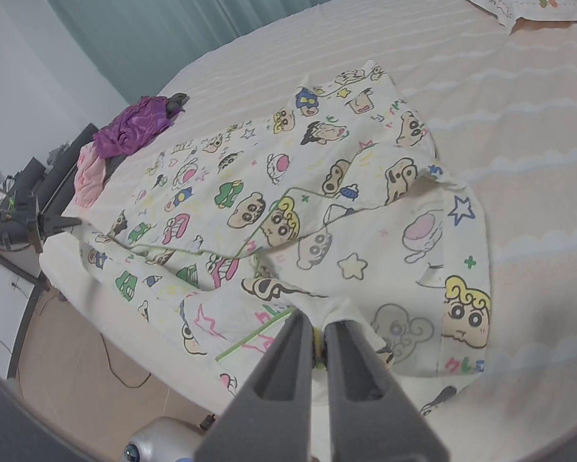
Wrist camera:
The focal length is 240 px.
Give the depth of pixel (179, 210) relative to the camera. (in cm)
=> Depth: 34.7 cm.
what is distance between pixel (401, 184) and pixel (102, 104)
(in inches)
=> Estimated: 115.9 in.
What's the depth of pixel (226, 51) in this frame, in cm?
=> Looks like 100.1 cm.
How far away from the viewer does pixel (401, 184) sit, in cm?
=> Its depth is about 18.4 cm.
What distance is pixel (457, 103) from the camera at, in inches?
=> I'd say 8.3 in.
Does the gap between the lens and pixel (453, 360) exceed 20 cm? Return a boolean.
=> False
